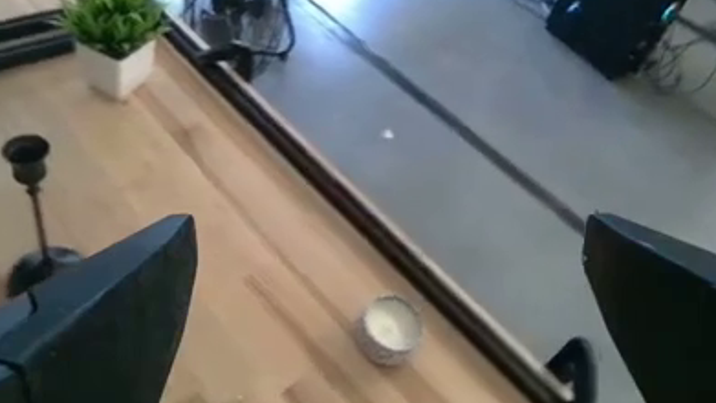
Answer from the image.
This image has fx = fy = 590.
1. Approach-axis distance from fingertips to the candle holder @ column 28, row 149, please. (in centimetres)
30.6 cm
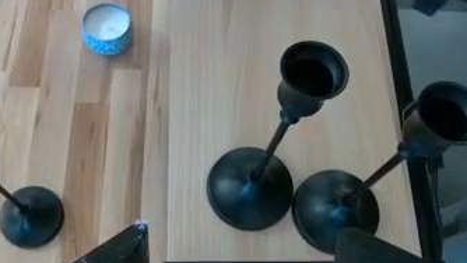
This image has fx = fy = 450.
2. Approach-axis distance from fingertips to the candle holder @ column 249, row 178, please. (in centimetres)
23.0 cm
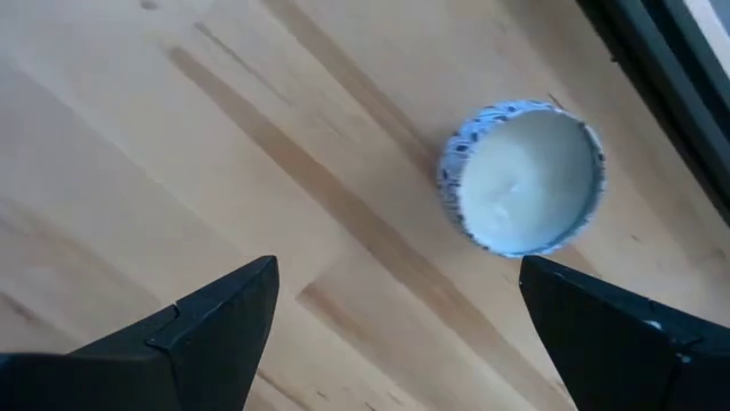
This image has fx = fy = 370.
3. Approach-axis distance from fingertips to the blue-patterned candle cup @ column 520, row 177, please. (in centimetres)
4.4 cm
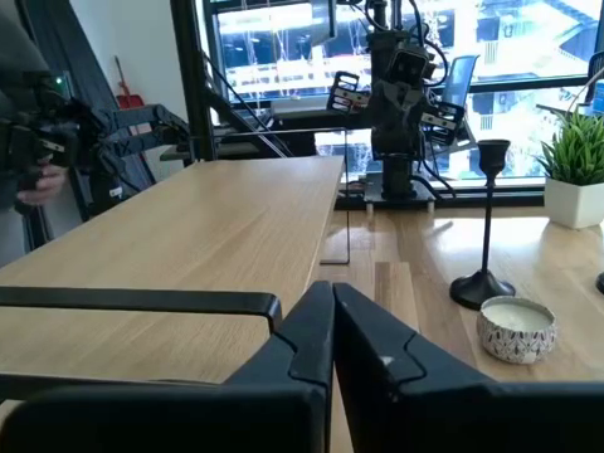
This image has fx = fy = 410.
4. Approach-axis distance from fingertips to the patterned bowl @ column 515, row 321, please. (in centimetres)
21.6 cm
